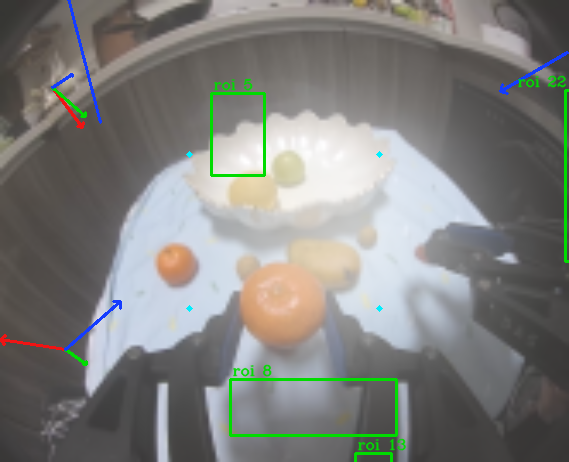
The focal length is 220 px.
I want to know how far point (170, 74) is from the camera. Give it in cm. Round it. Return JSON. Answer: {"result_cm": 39}
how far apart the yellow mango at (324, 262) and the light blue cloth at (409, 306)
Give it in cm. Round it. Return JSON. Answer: {"result_cm": 9}
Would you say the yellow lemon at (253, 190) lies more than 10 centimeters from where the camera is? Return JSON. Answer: {"result": true}
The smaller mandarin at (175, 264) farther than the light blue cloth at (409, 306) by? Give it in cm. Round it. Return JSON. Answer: {"result_cm": 3}
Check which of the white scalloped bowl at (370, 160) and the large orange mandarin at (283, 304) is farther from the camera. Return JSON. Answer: {"result": "white scalloped bowl"}
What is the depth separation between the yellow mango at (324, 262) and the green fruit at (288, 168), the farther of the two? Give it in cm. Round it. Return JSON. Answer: {"result_cm": 10}
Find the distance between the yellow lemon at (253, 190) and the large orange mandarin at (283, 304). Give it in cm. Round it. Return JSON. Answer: {"result_cm": 17}
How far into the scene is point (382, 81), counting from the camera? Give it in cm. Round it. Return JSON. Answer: {"result_cm": 47}
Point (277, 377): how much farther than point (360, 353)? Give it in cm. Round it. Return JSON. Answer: {"result_cm": 8}
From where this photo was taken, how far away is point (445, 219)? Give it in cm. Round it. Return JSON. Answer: {"result_cm": 23}
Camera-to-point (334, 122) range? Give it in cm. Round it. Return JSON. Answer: {"result_cm": 34}
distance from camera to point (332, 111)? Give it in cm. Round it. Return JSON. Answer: {"result_cm": 55}
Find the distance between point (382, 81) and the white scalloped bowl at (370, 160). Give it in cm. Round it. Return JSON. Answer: {"result_cm": 44}
